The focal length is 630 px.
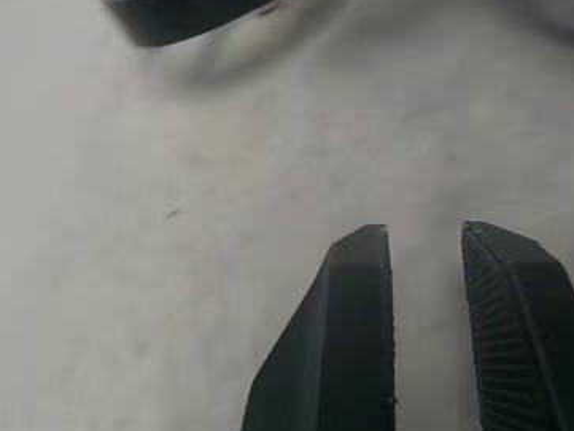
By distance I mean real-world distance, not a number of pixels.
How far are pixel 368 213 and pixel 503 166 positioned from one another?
0.03 metres

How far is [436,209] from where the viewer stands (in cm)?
13.0

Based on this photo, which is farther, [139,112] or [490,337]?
[139,112]

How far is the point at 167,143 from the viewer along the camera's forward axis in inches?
7.56

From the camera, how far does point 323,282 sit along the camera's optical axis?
0.08m

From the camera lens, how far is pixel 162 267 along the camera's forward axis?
0.553 feet

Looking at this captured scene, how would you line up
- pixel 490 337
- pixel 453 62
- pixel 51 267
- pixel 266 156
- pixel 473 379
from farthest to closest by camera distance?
1. pixel 51 267
2. pixel 266 156
3. pixel 453 62
4. pixel 473 379
5. pixel 490 337

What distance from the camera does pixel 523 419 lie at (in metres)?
0.07

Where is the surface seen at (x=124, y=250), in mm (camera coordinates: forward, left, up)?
(180, 45, -10)

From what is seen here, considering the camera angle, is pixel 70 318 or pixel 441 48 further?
pixel 70 318

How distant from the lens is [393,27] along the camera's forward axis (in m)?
0.16

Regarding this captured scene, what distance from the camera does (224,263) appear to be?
0.16m

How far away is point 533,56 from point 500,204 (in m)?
0.04

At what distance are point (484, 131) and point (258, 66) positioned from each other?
7.9 cm

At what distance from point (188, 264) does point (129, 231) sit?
0.03 m

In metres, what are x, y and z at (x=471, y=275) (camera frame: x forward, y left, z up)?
(0.093, -0.028, -0.009)

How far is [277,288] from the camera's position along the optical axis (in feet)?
0.47

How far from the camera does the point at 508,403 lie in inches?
2.82

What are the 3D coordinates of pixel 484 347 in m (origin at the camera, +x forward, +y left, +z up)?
(0.083, -0.027, -0.018)

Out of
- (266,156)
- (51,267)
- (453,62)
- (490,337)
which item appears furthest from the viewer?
(51,267)

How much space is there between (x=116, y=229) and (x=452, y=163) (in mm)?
101

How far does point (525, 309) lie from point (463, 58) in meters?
0.09
